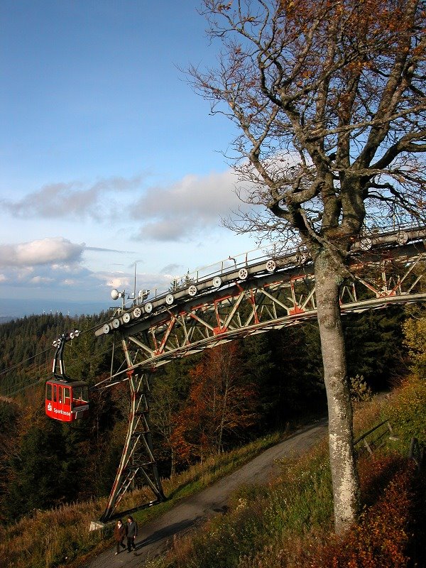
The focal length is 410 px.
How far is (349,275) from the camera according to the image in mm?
6129

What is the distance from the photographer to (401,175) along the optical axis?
6.21m

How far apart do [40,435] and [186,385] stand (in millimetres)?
12165

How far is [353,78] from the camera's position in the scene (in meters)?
6.86

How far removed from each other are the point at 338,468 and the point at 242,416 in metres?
25.8

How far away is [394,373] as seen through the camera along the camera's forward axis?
38.7 metres

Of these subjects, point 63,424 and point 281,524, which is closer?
point 281,524

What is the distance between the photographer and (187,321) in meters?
19.5

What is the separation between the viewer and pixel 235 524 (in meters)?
9.79

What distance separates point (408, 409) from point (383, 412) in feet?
18.8

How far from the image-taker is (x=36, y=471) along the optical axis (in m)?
31.7

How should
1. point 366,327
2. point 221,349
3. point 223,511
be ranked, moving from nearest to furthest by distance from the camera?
point 223,511
point 221,349
point 366,327

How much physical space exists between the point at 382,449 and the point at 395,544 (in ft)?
26.7

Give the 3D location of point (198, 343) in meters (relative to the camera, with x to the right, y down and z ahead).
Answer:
(-0.63, 2.56, 17.69)

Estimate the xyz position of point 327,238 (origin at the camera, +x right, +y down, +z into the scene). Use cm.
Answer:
(177, -70, 634)

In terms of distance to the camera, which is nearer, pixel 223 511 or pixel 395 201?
pixel 395 201

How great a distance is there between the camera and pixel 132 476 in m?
19.2

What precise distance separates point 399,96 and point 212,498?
18.5 meters

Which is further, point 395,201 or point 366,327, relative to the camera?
point 366,327

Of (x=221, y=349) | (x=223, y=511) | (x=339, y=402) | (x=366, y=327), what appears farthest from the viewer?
(x=366, y=327)

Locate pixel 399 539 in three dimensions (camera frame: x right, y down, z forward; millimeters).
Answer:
(2596, 3555, 5707)

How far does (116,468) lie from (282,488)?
20.0 meters

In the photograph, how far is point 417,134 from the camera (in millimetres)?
6543
